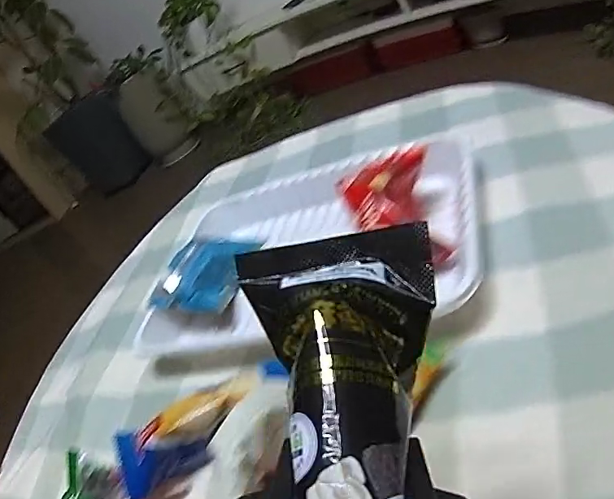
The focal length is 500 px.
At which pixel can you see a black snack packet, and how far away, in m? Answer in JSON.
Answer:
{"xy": [345, 382], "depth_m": 0.108}

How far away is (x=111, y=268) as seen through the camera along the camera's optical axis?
1931 millimetres

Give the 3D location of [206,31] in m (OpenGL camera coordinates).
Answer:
(-0.451, 0.971, -2.020)

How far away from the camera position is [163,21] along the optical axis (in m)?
2.010

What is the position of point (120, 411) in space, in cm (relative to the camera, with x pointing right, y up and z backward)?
(-15.5, -12.7, -37.2)

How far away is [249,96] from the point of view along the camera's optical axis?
6.712 ft

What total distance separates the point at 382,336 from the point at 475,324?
174mm

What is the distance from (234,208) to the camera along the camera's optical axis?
1.638ft

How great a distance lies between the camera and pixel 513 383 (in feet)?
0.768

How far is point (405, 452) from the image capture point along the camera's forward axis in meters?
0.100

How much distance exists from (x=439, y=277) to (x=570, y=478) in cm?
16.2

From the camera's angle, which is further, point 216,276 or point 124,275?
point 124,275

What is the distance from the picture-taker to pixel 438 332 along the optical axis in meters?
0.285

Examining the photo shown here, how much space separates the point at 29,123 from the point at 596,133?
2.961 m

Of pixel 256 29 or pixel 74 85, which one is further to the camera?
pixel 74 85

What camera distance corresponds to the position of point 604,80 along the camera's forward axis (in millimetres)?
1283

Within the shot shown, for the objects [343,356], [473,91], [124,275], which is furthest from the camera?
[124,275]

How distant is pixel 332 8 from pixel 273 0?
11.39 inches
